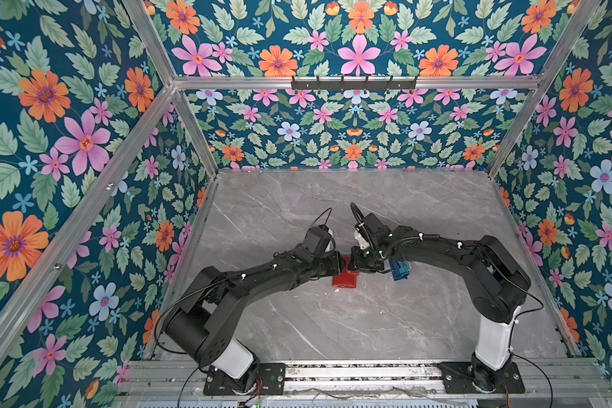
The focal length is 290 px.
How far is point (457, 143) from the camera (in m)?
1.166
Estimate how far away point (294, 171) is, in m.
1.253
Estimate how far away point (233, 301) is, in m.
0.457
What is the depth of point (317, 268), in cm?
76.7
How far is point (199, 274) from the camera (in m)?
0.489
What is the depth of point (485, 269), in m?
0.505
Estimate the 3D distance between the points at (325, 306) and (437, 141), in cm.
75.2
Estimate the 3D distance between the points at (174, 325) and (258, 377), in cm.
40.3
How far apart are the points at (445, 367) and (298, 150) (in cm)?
88.5
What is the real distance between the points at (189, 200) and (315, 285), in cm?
59.6
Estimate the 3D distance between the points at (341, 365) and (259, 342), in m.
0.238
